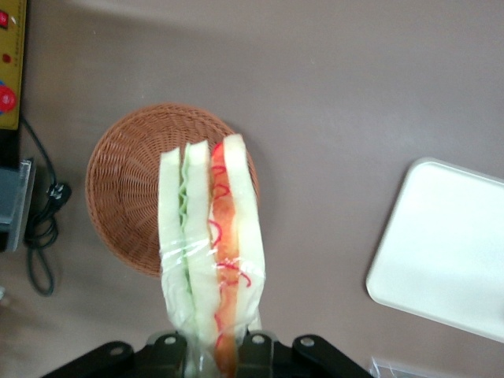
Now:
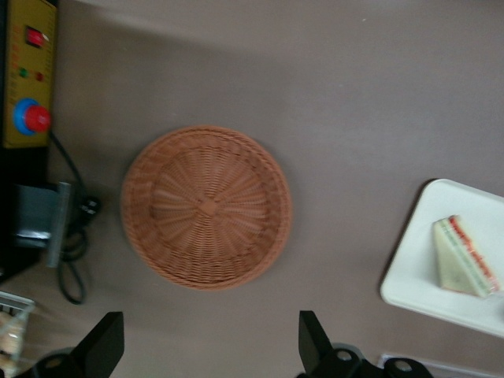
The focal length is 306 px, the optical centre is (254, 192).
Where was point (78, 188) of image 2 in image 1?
[48, 174]
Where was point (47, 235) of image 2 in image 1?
[11, 219]
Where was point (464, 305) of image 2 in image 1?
[462, 306]
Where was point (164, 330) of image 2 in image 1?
[134, 326]
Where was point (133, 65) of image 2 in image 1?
[102, 49]
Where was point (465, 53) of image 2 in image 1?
[448, 25]
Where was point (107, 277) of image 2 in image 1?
[76, 268]
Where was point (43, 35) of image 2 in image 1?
[11, 18]
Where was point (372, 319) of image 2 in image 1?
[358, 319]
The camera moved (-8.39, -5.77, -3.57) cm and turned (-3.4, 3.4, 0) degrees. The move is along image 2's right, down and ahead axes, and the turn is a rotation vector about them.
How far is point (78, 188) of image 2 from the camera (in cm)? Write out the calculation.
Match in image 1: (48, 174)
Lens distortion: small
Corrected for the turn = (48, 174) rotated by (3.4, -3.4, 0) degrees = (19, 154)
Parallax in x = 19 − 78 = -59 px
Pixels from centre = 19 − 254 = -235 px
Depth = (focal length × move right − pixels from centre × move ahead) / parallax = (306 × (-8.39) − (-235) × (-3.57)) / (-59) = (-2567.34 − 838.95) / (-59) = -3406.29 / (-59) = 57.7 cm
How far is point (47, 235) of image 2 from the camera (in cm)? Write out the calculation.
Match in image 1: (11, 219)
Lens distortion: small
Corrected for the turn = (11, 219) rotated by (3.4, -3.4, 0) degrees = (-19, 202)
Parallax in x = -19 − 47 = -66 px
Pixels from centre = -19 − 254 = -273 px
Depth = (focal length × move right − pixels from centre × move ahead) / parallax = (306 × (-8.39) − (-273) × (-3.57)) / (-66) = (-2567.34 − 974.61) / (-66) = -3541.95 / (-66) = 53.7 cm
